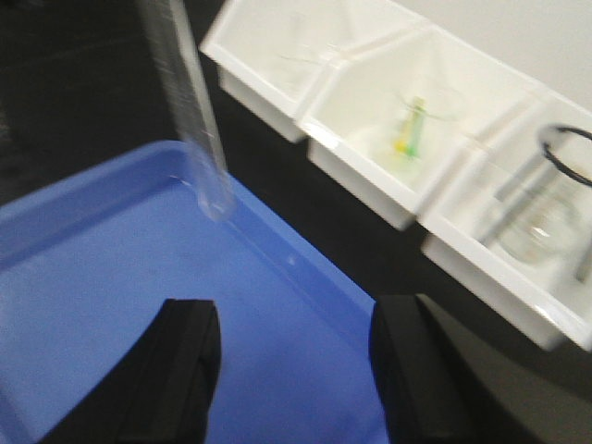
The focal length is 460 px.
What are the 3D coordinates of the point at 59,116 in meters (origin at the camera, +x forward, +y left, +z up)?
(0.497, 0.254, 0.102)

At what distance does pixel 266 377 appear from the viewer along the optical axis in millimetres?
349

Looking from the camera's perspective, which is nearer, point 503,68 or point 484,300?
point 484,300

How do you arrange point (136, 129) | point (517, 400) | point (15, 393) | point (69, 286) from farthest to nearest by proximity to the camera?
point (136, 129)
point (69, 286)
point (15, 393)
point (517, 400)

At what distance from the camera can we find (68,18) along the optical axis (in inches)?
24.80

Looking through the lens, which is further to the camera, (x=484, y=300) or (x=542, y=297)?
(x=484, y=300)

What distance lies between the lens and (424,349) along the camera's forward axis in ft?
0.309

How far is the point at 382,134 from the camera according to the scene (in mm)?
551

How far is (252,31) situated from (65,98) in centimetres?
22.9

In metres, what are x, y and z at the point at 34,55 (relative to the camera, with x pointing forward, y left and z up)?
(0.559, 0.316, 0.188)

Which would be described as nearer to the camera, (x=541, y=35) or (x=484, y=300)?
(x=484, y=300)

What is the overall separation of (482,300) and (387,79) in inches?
10.85

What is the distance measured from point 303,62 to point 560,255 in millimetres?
381

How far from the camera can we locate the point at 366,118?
570 mm

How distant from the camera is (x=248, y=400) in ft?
1.100

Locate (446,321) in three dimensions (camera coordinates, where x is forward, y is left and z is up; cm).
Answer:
(9.7, -3.1, -2.3)

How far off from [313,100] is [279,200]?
0.356ft

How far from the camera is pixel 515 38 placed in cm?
56.5

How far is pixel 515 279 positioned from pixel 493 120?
15.7 cm

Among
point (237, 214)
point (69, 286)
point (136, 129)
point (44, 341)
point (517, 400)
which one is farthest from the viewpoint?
point (136, 129)

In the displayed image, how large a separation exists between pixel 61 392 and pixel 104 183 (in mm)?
183

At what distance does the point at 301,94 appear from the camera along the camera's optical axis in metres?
0.472

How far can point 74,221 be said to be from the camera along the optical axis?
404 millimetres
